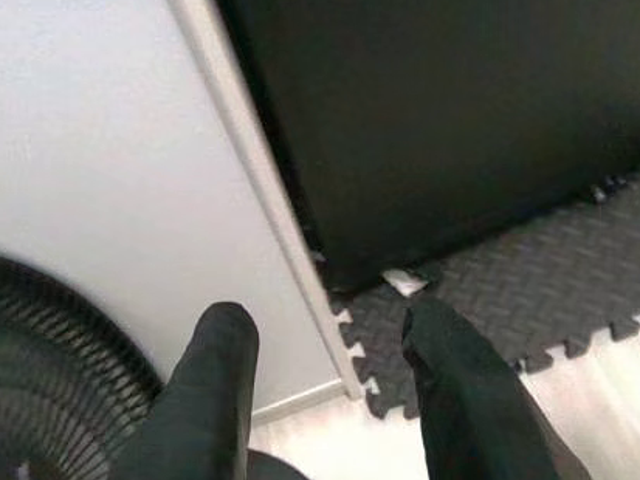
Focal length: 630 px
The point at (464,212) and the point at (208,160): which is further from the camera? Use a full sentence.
For the point at (464,212) versus the point at (208,160), the deeper object is the point at (464,212).
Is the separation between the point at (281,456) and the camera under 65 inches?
Yes
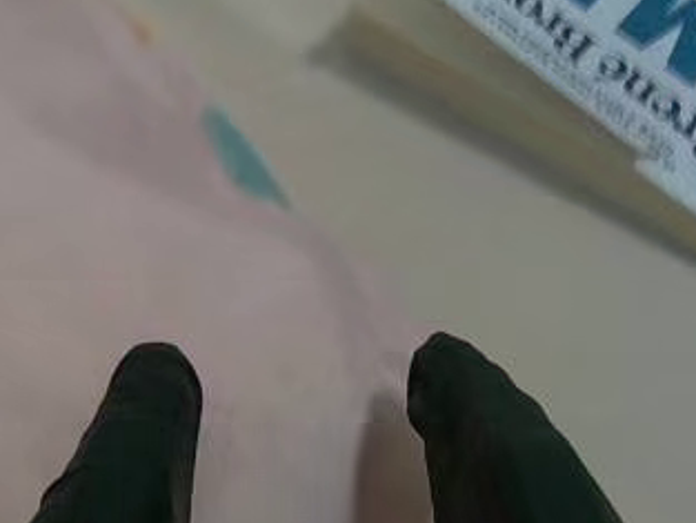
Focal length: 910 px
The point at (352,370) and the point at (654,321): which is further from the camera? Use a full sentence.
For the point at (352,370) versus the point at (654,321), the deeper object is the point at (654,321).
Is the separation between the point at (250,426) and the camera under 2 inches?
No
